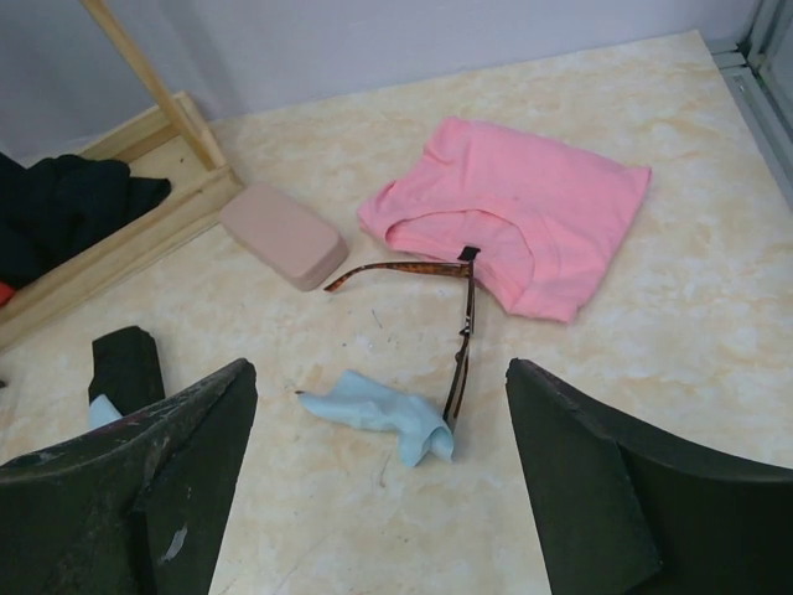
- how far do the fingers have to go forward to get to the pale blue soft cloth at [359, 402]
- About 107 millimeters, forward only.
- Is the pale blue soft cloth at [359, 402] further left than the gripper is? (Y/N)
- Y
